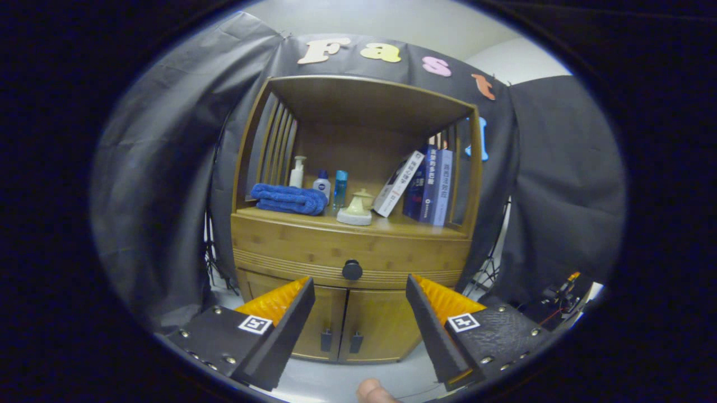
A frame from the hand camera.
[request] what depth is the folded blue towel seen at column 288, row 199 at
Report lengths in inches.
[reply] 15.2in
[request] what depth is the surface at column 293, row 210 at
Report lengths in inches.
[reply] 15.5in
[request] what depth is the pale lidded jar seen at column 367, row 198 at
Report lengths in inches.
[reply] 23.7in
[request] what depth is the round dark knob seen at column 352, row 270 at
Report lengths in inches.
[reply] 12.6in
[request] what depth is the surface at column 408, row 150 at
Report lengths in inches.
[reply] 27.4in
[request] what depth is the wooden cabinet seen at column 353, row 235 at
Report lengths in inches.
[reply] 13.5in
